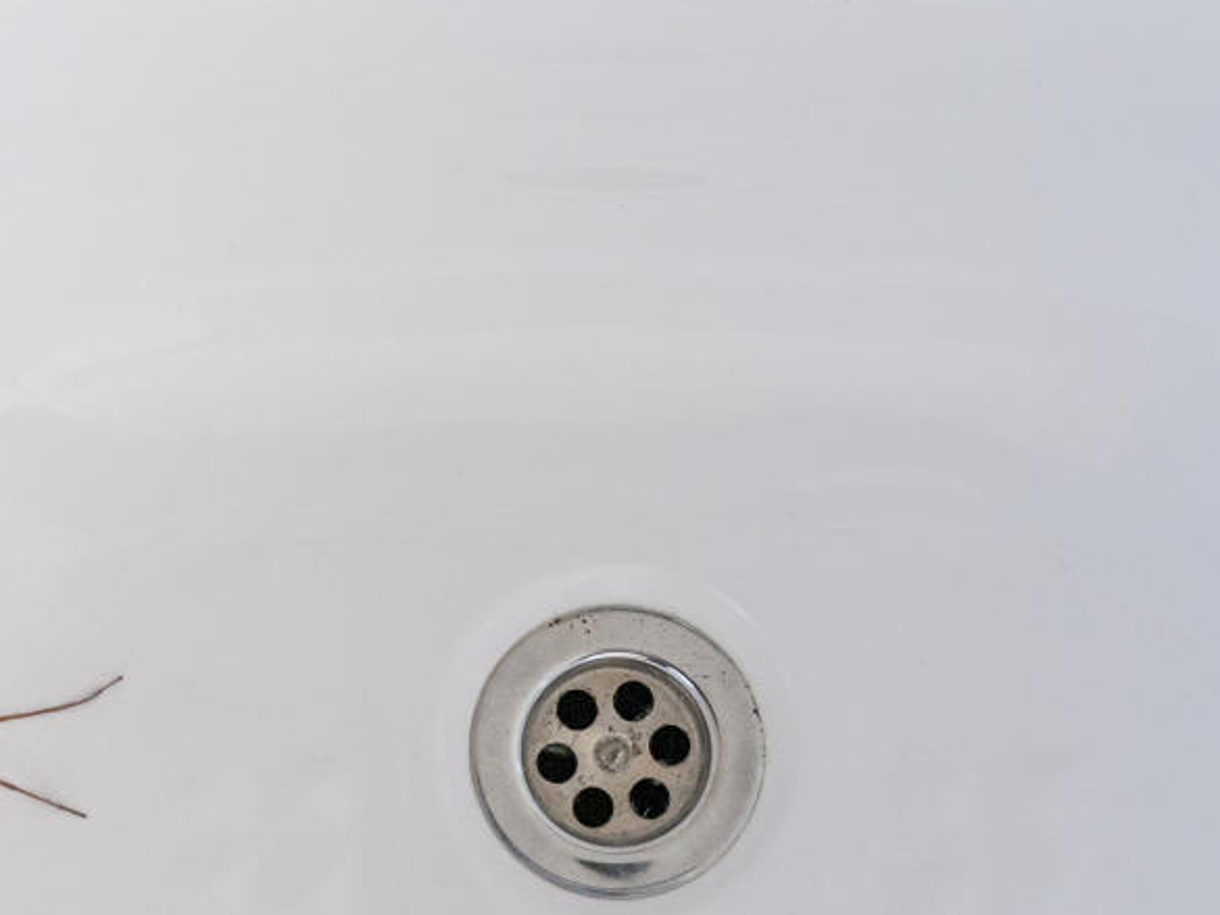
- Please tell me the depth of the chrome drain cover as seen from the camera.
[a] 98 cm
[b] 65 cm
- [b]
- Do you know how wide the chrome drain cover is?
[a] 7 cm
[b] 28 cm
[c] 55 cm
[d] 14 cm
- [a]
